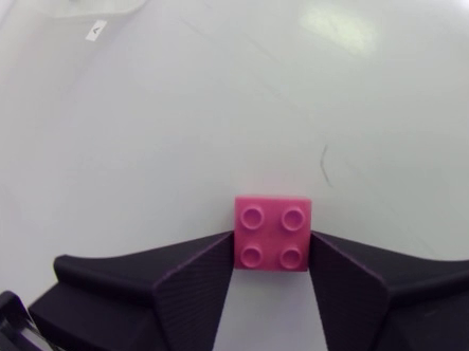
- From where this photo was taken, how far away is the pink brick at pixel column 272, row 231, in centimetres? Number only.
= 9.5
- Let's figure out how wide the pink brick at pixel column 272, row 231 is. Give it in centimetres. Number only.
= 3.1
